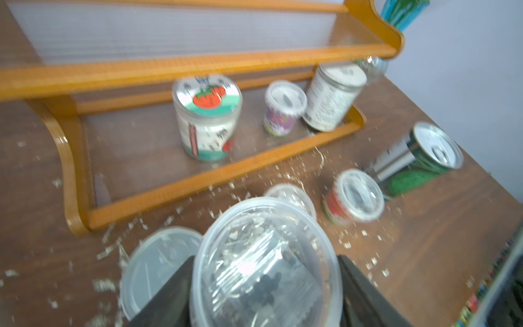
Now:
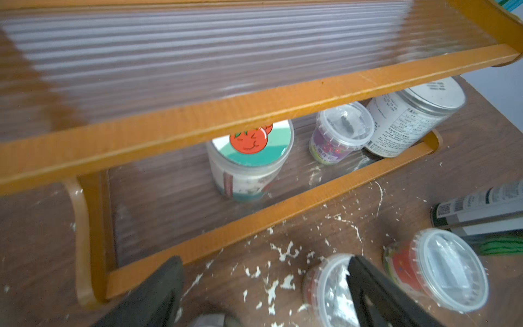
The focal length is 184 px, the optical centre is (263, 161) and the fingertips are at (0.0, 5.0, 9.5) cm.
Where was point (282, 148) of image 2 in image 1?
[232, 106]
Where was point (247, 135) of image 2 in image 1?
[206, 97]
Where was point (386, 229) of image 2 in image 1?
[325, 183]
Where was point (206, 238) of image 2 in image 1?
[176, 185]
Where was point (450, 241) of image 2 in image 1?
[361, 178]
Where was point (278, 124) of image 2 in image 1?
[229, 92]
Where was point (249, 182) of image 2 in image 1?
[209, 134]
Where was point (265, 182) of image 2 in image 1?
[223, 137]
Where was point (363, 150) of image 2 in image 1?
[307, 126]
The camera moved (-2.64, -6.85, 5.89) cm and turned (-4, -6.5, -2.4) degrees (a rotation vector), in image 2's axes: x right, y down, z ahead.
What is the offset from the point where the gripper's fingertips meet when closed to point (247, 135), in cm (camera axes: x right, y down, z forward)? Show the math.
In image 1: (206, 97)
Lens distortion: small, but non-square pixels can throw off triangulation
Estimated depth ≈ 16.5 cm
Right of the camera = (x − centre x) × depth ÷ focal length = (247 − 263) × 16.5 ÷ 184 = -1.4 cm
Down from the camera = (y − centre y) × depth ÷ focal length = (135 − 161) × 16.5 ÷ 184 = -2.3 cm
From the fingertips = (right, down, depth) − fingertips = (-1.4, -2.3, 16.5) − (0.0, 5.0, 9.5) = (-1.4, -7.3, 7.0) cm
Is that point where the fingertips would close? no
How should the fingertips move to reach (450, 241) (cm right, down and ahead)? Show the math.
In image 1: (361, 178)
Lens distortion: small
Corrected for the turn = (361, 178) rotated by (4, 6.5, 2.4) degrees = (388, 171)
Shift in y = 171 − 241 = -70 px
Pixels from centre = 171 − 161 = 10 px
Depth = (focal length × move down − pixels from centre × move ahead) ÷ shift = (184 × (-6.85) − 10 × 5.89) ÷ (-70) = (-1260.4 − 58.9) ÷ (-70) = -1319.3 ÷ (-70) = 18.8 cm
Right of the camera ≈ 19.2 cm
Down from the camera ≈ 7.8 cm
From the fingertips = (right, down, depth) − fingertips = (19.2, 7.8, 18.8) − (0.0, 5.0, 9.5) = (19.2, 2.8, 9.3) cm
Is that point where the fingertips would close? no
